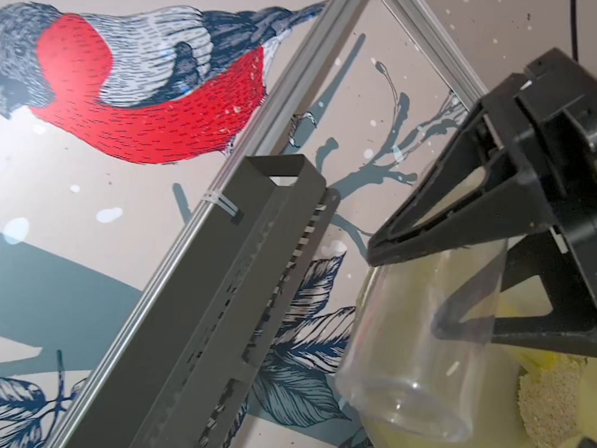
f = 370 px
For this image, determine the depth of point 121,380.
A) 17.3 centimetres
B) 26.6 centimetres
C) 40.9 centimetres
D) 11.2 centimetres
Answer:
C
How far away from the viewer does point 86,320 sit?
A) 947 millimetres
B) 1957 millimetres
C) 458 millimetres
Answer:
C
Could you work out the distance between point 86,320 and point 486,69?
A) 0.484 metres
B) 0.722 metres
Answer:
B
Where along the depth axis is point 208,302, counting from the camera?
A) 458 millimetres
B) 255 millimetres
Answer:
A
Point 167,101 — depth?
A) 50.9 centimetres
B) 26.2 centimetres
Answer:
A
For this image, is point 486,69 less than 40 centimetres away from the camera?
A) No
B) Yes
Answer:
A
